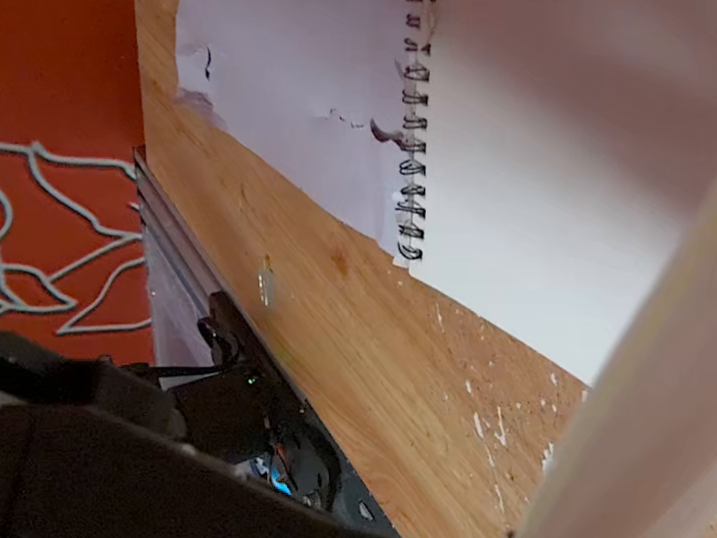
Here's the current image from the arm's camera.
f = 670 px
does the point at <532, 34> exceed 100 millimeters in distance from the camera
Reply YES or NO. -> YES
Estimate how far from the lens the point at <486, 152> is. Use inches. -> 9.8
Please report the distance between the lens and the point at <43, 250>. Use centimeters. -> 71.9
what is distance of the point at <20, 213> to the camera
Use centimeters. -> 69.3
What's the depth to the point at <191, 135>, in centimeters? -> 54.7
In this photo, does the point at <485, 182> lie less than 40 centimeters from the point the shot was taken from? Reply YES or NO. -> YES
